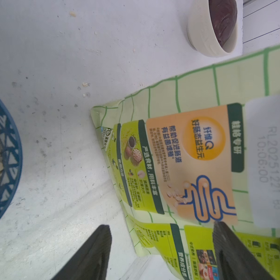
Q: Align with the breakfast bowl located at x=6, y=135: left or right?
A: That's left.
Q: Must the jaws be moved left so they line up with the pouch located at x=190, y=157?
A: no
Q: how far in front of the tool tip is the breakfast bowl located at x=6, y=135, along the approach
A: Close to 0.026 m.
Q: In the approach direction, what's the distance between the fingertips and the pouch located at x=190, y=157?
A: 0.021 m more.
